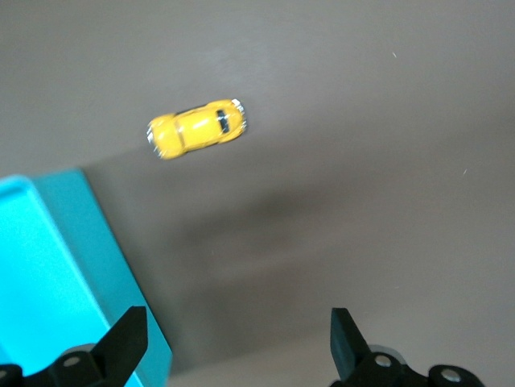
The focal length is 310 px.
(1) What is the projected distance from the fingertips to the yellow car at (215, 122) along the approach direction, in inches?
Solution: I'd say 7.7 inches.
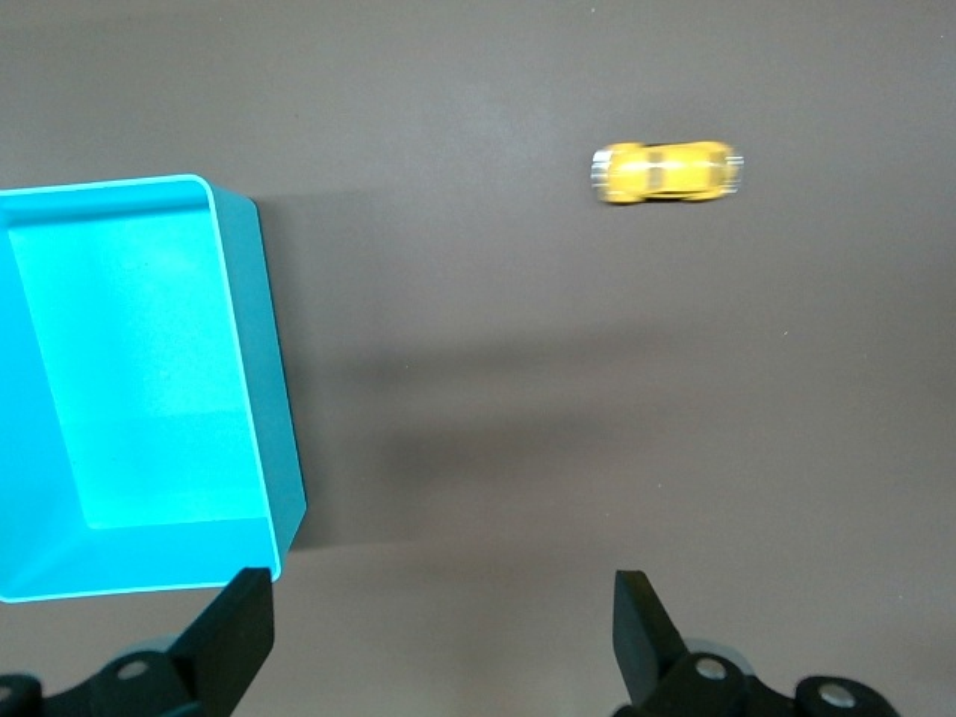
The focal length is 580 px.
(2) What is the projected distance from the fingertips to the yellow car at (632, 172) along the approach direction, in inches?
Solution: I'd say 13.5 inches.
